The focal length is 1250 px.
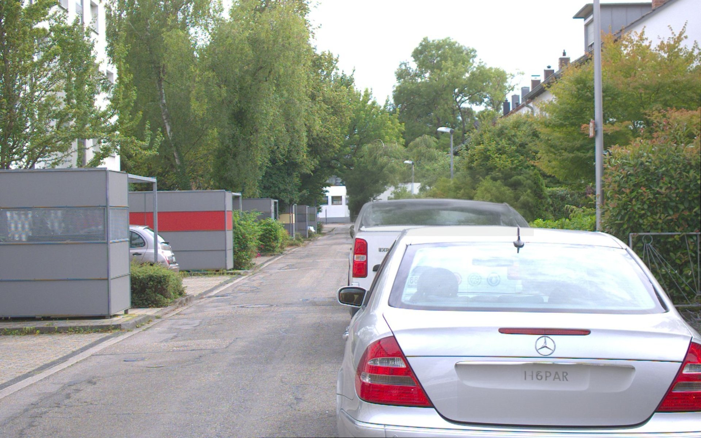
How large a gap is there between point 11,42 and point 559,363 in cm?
2002

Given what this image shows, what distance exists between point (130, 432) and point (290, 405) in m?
1.54

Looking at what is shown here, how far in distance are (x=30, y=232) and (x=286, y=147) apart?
3437 cm

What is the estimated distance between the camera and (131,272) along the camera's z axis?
19734mm

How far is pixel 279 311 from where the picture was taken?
66.0 feet

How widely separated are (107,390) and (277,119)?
123 feet

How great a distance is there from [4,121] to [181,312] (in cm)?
571

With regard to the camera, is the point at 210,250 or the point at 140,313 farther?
the point at 210,250

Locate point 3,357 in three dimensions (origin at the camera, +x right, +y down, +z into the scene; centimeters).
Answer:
(-411, 170, 1494)

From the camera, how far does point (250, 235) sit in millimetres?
38093

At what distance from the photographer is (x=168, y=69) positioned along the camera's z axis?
50694 mm

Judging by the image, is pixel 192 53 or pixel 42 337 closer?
pixel 42 337

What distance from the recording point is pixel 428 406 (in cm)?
526

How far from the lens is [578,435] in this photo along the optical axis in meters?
5.18

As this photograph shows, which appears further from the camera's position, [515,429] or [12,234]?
[12,234]

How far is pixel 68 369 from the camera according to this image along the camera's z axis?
13370 mm

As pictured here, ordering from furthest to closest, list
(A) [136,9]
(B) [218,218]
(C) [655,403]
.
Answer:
(A) [136,9] → (B) [218,218] → (C) [655,403]

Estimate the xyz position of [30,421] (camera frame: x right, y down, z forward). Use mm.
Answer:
(-2504, 1617, 9858)

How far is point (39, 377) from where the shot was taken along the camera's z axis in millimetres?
12702

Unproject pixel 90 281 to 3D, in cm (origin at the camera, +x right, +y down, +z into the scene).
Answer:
(-389, 100, 1890)

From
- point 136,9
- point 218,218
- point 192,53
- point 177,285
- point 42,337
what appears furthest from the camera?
point 136,9

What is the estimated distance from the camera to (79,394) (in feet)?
37.0

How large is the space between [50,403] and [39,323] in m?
8.06
